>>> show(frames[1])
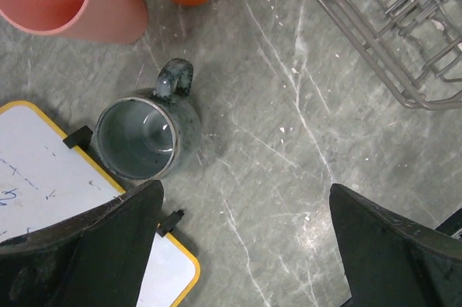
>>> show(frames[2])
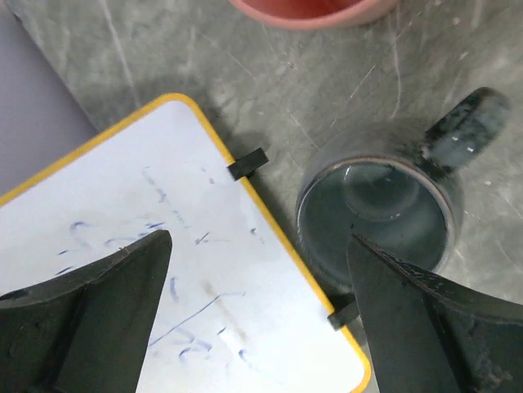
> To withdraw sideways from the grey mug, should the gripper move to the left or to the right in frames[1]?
Right.
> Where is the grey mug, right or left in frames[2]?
Right.
